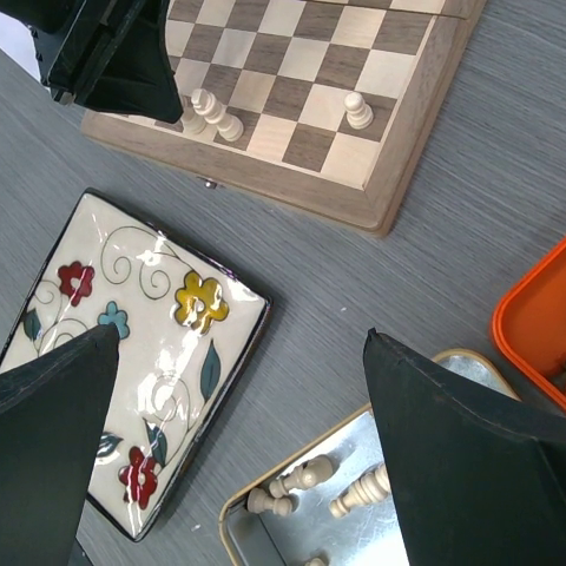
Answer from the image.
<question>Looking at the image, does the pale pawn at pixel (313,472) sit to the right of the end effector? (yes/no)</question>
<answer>Yes</answer>
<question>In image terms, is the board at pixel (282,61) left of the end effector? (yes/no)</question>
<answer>No</answer>
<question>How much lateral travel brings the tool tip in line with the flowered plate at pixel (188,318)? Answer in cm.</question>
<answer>4.4 cm left, roughly.</answer>
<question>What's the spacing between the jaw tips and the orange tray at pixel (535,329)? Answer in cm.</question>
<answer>It measures 20.4 cm.</answer>
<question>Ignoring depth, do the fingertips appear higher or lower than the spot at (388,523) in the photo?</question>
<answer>In the photo, the fingertips appear higher than the spot at (388,523).</answer>
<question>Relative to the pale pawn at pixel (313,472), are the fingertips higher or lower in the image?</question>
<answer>In the image, the fingertips appear higher than the pale pawn at pixel (313,472).</answer>
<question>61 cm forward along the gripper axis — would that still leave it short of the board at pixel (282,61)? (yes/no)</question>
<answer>No</answer>
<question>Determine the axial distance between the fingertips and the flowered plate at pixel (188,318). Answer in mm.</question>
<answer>About 123 mm along the axis.</answer>
